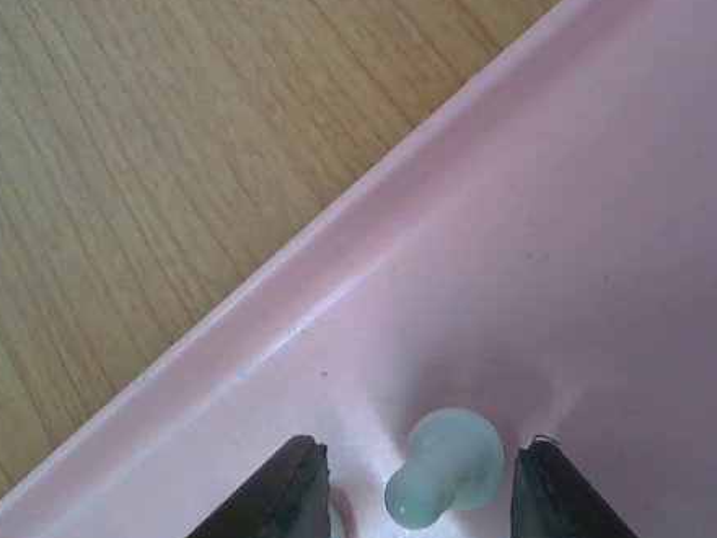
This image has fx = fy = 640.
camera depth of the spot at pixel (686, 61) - 8.6 cm.
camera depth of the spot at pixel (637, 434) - 9.0 cm.
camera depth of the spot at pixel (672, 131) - 8.7 cm.
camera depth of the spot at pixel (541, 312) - 9.7 cm.
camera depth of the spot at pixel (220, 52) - 13.1 cm.
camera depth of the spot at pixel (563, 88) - 9.2 cm.
